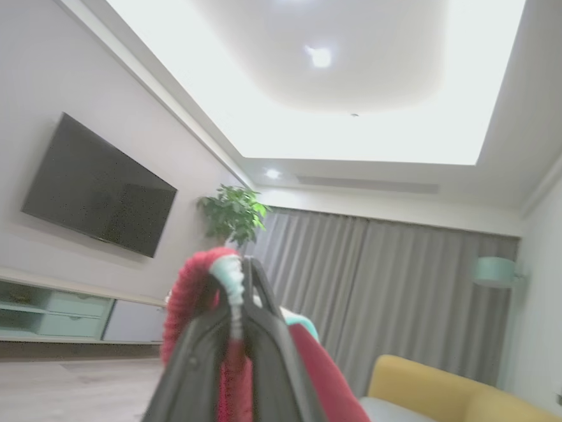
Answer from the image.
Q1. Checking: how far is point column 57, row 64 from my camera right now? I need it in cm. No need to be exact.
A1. 196

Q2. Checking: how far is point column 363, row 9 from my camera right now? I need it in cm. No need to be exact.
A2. 190

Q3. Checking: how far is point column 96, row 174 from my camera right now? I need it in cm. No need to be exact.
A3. 220

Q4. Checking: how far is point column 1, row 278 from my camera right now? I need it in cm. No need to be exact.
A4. 145

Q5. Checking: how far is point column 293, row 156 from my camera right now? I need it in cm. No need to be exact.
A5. 344

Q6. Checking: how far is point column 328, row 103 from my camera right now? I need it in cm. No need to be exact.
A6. 273

